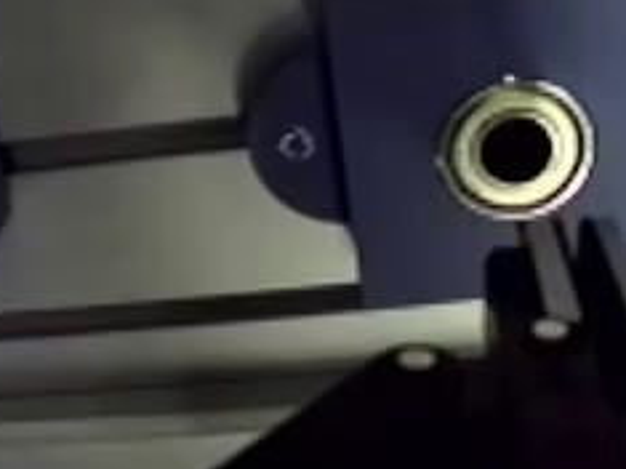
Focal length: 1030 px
Q1. Quick one: tapping the bearing to move it farther from the dark housing. left or right side, as seen in the image?
A1. right

Q2. Leave the leftmost of the two items and take the other. Which one gets taken, the small screw @ (x=302, y=139) or the dark housing?
A2. the dark housing

Q3. If you pan a magnifier downward starting at the photo's top edge, which of the small screw @ (x=302, y=139) or the dark housing does it pass over first?
A3. the dark housing

Q4. Between the small screw @ (x=302, y=139) and the bearing, which has the larger pixel column number, counting from the image's left edge: the bearing or the small screw @ (x=302, y=139)?
A4. the bearing

Q5. If the photo is trimmed a little at a time from the bottom, which of the bearing or the dark housing gets cut off first?
A5. the bearing

